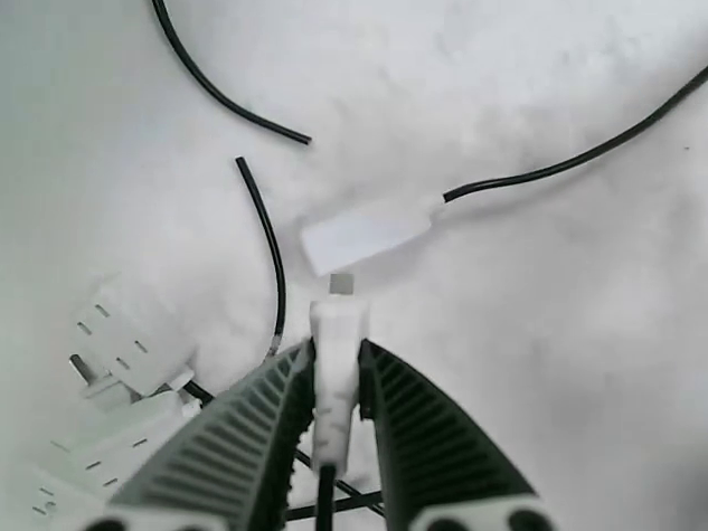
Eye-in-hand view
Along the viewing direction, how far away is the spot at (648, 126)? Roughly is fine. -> 7 in
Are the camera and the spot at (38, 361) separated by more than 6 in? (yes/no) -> yes
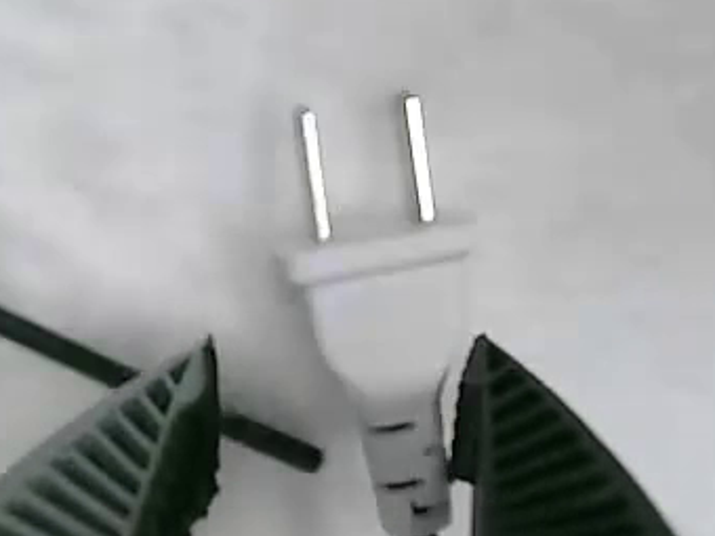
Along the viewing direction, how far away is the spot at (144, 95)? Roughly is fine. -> 5 in
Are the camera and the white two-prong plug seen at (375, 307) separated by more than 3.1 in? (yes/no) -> yes
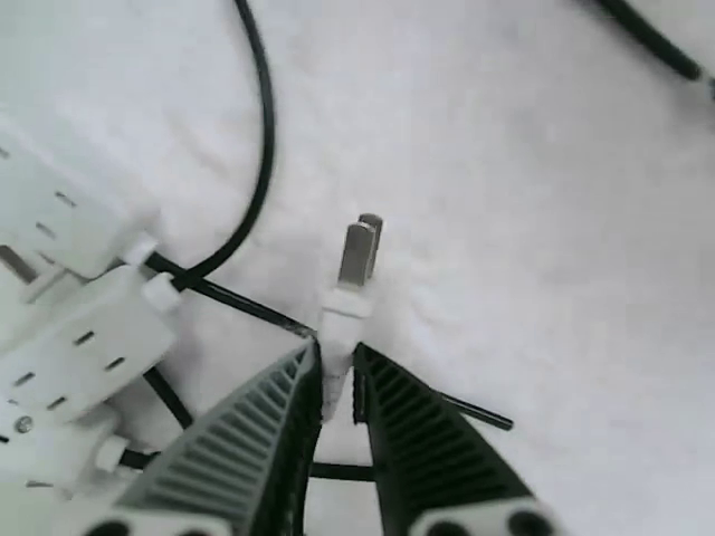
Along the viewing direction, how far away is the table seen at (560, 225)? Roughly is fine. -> 6 in
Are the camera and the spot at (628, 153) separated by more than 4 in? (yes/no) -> yes
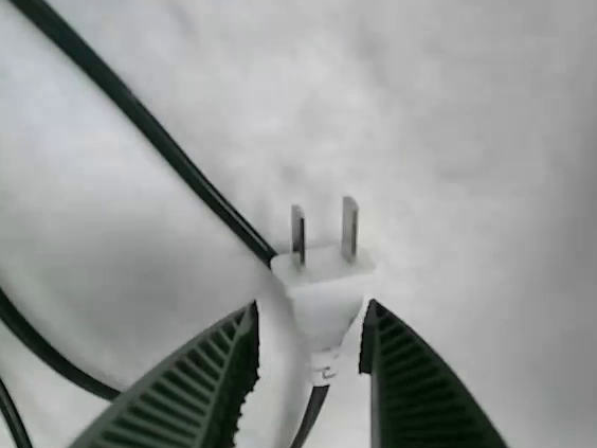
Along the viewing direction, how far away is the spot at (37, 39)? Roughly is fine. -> 3 in
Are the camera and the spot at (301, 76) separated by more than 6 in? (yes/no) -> no
